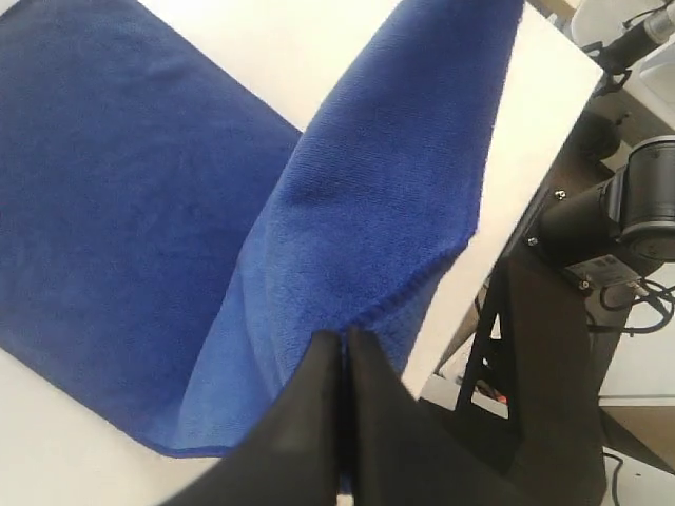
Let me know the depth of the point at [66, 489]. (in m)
0.360 m.
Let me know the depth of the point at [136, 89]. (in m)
0.462 m.
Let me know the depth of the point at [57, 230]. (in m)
0.403 m.
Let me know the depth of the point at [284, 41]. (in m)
0.522 m.
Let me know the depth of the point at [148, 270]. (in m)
0.415 m.
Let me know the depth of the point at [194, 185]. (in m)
0.451 m.
